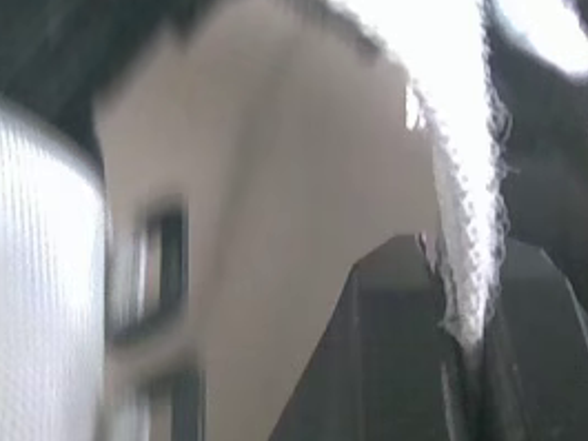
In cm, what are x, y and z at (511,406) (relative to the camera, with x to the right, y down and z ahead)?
(1.6, 1.4, 6.3)

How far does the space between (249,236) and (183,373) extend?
0.06m

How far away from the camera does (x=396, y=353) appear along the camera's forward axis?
0.07 m

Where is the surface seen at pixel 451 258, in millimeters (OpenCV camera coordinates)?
(13, 3, 71)

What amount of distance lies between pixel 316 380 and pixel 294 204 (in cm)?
22.0

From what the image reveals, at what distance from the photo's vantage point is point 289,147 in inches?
11.97

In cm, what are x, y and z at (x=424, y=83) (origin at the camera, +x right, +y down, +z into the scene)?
(1.0, -1.1, 6.6)

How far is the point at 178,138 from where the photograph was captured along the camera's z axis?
26.7cm

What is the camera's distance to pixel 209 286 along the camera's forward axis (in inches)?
9.43

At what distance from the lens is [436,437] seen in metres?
0.06

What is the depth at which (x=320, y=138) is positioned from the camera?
32.0cm

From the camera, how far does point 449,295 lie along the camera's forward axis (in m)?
0.07

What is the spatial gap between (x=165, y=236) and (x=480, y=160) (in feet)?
0.58

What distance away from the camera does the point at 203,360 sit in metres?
0.22

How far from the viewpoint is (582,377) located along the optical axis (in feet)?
0.21
